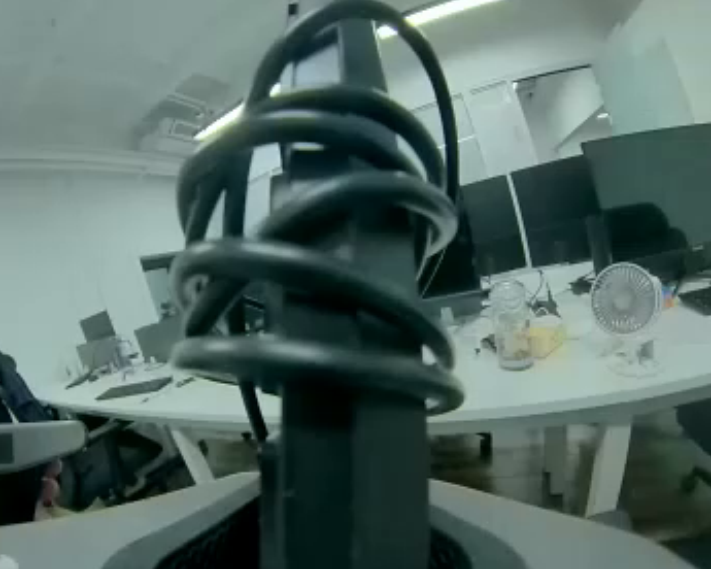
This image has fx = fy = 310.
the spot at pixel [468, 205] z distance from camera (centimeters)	122.9
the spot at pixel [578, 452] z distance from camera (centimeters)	120.7
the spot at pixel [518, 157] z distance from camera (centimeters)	295.2
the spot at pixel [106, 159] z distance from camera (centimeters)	250.8
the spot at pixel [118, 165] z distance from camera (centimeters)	270.2
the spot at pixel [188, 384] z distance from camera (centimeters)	108.2
